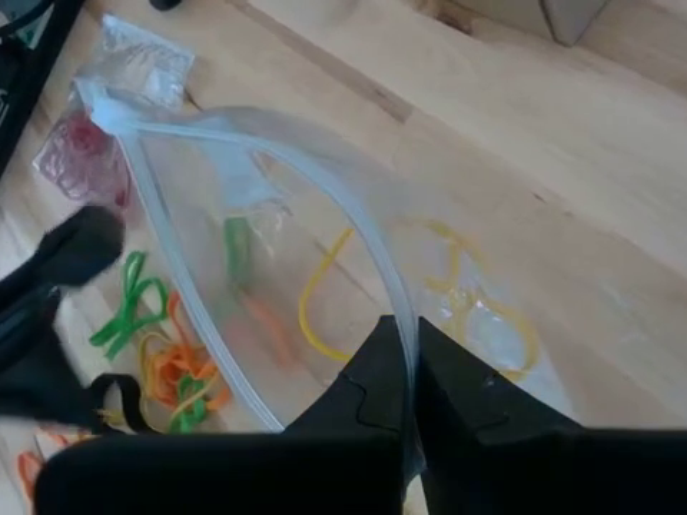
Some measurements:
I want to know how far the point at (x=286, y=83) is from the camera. Close to 30.0 cm.
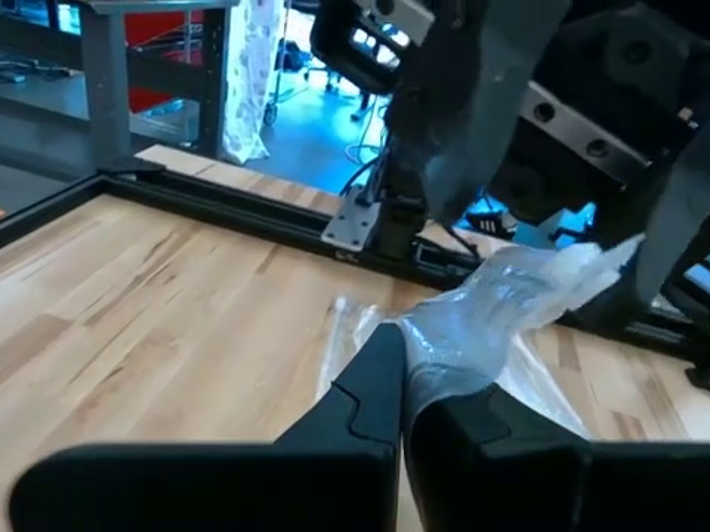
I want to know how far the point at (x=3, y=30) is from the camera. Close to 176.3 cm.
